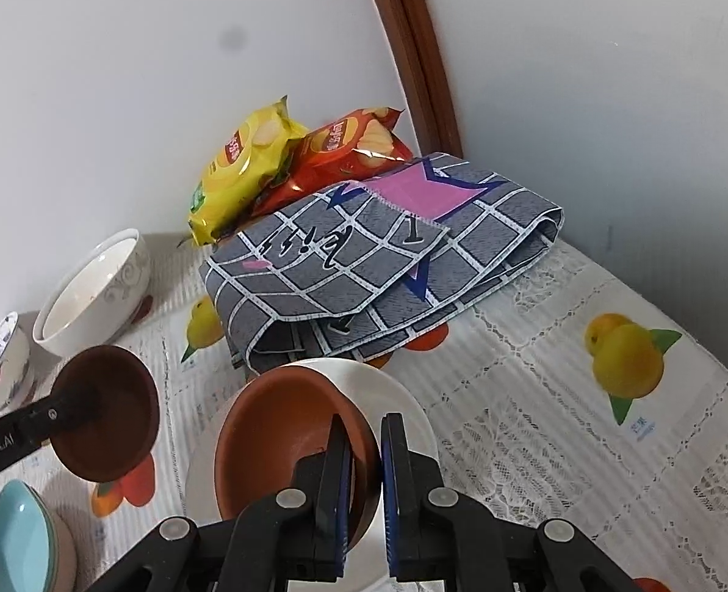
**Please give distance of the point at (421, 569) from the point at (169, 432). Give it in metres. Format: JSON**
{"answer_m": 0.260}

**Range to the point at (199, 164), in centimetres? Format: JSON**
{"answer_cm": 46.9}

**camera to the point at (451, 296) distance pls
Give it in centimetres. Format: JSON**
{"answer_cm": 24.6}

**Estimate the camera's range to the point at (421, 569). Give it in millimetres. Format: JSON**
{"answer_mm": 58}

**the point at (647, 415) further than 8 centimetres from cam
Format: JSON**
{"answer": true}

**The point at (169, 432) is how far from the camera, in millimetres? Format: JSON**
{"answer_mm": 253}

